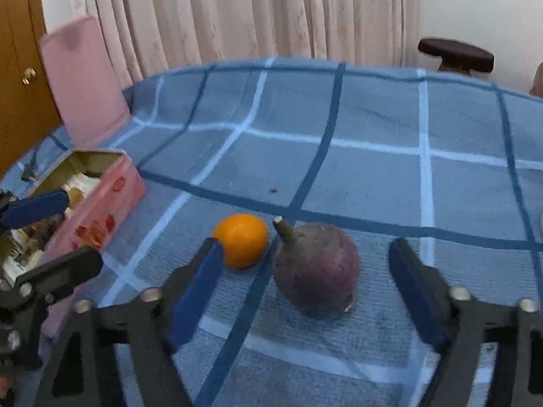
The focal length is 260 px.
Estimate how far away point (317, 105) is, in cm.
30.5
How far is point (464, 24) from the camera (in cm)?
168.6
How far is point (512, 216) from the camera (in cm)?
17.3
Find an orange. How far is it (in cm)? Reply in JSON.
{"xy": [242, 235], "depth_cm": 15.6}
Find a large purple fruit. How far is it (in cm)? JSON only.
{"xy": [315, 259], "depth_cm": 12.2}
